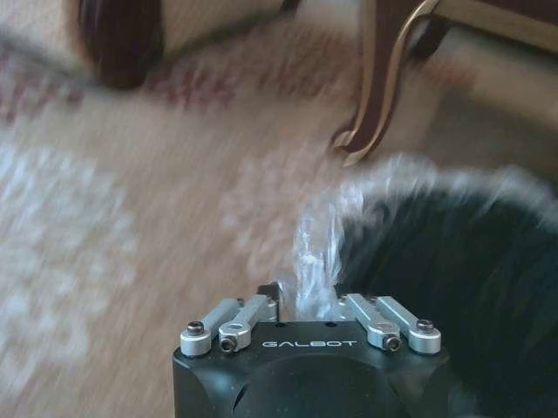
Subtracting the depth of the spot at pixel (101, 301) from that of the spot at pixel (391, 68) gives 14 cm.
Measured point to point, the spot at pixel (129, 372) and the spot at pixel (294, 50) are 99 cm apart.
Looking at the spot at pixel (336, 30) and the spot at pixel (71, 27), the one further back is the spot at pixel (336, 30).
